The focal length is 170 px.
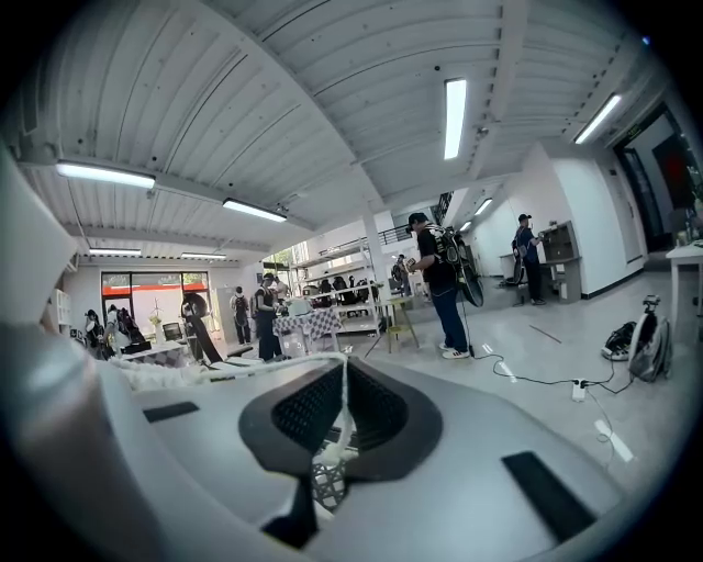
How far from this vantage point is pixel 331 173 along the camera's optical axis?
242.1cm

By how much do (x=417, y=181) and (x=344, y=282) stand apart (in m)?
2.93

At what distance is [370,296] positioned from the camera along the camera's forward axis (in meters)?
3.18

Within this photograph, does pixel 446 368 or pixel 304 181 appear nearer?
pixel 446 368

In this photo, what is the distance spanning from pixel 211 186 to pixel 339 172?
2.03 meters

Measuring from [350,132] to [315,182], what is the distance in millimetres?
1063

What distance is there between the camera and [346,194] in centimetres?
320.3

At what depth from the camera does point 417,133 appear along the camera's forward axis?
1.79m

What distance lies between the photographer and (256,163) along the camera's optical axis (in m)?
1.83

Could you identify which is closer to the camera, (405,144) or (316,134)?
(316,134)

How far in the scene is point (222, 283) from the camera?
4.60m

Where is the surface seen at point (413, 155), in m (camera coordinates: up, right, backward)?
(1.997, 1.074, -2.260)

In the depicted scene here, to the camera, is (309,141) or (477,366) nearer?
(477,366)

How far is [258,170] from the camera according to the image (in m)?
1.99

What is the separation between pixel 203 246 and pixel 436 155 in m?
5.36

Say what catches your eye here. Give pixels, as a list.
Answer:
- bag (151, 375)

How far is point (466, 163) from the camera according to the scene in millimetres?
2462

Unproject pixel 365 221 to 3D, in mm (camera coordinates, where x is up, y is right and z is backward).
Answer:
(1311, 402, -3774)
